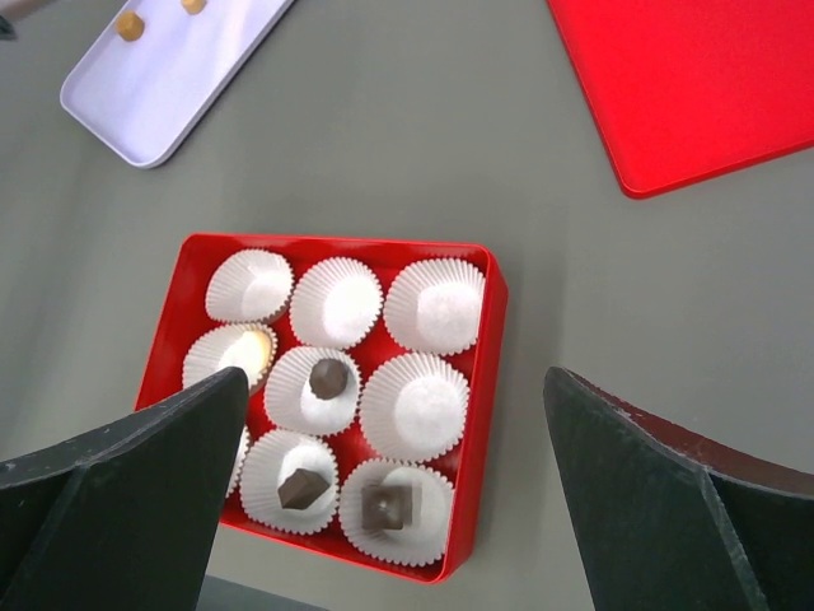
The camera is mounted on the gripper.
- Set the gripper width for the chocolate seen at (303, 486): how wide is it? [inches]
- 1.2 in.
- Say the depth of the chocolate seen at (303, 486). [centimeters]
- 33.9 cm.
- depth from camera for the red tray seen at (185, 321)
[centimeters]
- 39.5 cm.
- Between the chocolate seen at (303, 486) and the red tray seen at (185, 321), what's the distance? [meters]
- 0.164 m.
